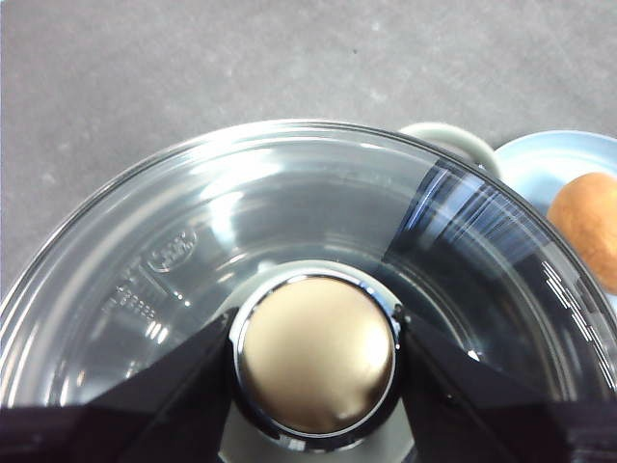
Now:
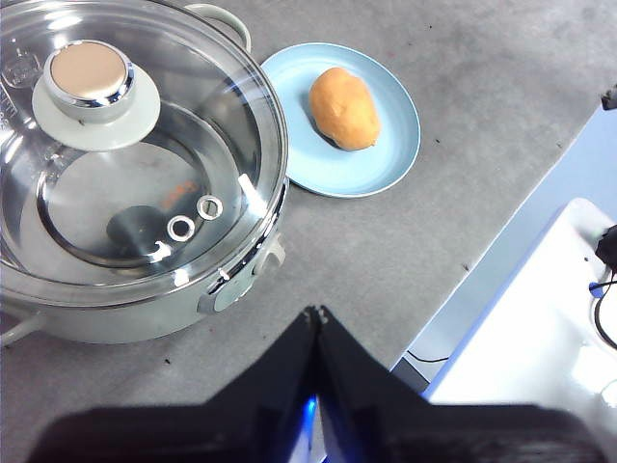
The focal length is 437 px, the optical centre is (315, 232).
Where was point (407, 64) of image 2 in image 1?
out of view
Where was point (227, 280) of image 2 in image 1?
out of view
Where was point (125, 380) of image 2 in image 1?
out of view
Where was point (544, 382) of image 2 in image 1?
out of view
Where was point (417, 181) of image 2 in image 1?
out of view
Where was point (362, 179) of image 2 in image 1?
out of view
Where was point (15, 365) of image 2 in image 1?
out of view
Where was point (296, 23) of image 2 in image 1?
[504, 101]
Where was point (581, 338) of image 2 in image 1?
out of view
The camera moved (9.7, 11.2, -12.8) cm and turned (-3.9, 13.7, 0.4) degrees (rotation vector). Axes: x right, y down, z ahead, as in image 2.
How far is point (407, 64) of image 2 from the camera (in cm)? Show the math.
Match in image 1: out of view, so can't triangulate
Estimated depth ≈ 57.1 cm
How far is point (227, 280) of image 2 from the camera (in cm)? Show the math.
Match in image 1: out of view, so can't triangulate
Estimated depth ≈ 29.8 cm
